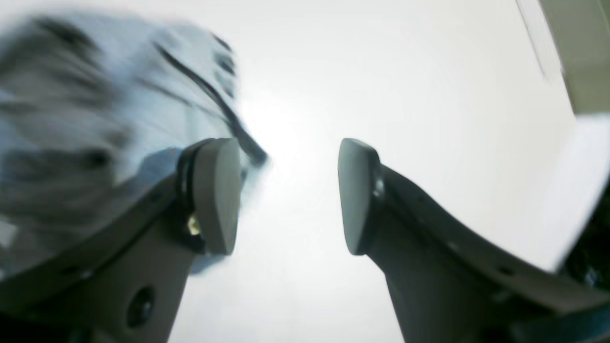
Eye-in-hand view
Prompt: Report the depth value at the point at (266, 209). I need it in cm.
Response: around 27.3 centimetres

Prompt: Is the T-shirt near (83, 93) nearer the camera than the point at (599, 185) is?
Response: yes

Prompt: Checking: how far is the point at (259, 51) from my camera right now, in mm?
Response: around 254 millimetres

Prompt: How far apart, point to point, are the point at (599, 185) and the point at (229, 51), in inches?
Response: around 30.4 inches

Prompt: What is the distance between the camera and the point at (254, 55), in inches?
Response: around 9.9 inches

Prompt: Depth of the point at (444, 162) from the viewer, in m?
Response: around 0.366 metres

